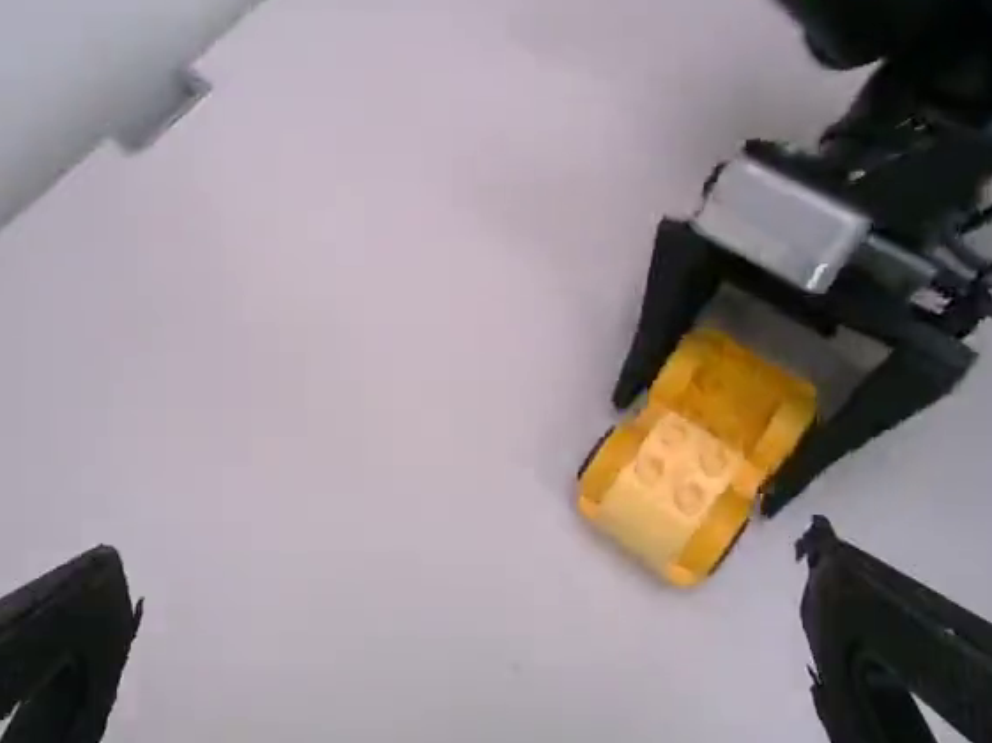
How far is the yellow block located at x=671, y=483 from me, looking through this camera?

Roughly 0.244 m from the viewpoint.

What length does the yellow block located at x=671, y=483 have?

Somewhere around 0.089 m.

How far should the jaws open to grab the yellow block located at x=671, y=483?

0.049 m wide.

